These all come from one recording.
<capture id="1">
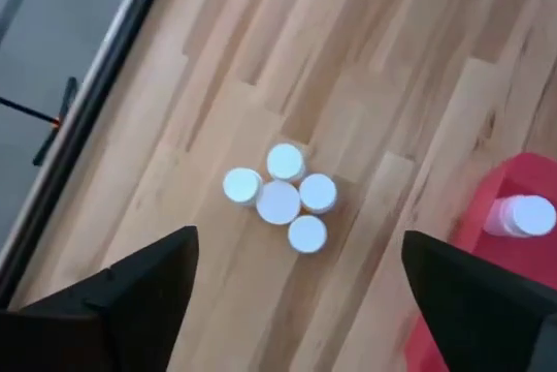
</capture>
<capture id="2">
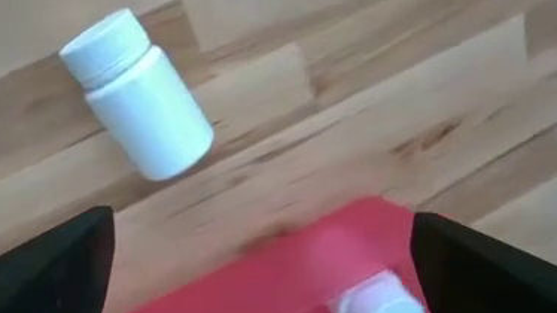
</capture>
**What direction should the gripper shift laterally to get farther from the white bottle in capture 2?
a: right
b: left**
a

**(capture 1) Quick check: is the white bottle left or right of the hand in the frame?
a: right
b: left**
a

